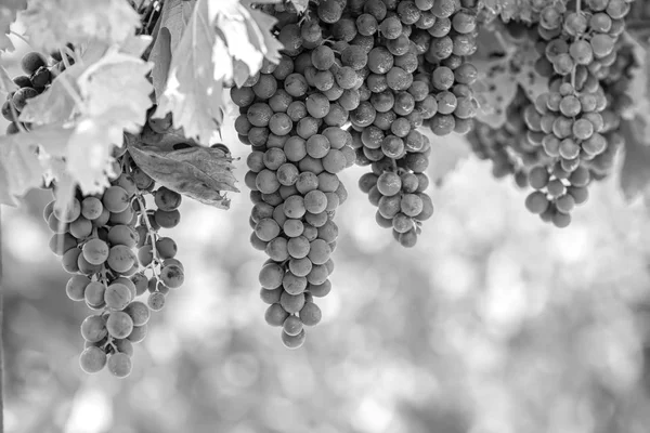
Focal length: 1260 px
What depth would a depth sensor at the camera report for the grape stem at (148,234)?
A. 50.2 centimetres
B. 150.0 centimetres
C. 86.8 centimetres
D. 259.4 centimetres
C.
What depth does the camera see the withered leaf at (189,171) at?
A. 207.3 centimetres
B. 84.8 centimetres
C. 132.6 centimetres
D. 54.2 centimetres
B.
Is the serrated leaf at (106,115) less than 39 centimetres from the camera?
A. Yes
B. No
B.
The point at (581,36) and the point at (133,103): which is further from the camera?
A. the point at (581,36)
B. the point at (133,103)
A.
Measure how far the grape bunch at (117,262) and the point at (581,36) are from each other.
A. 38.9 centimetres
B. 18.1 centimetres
A.
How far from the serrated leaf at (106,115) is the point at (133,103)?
2.3 centimetres
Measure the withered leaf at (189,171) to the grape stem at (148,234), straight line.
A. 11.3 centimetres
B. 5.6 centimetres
B.
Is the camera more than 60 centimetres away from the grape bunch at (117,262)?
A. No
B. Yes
B.
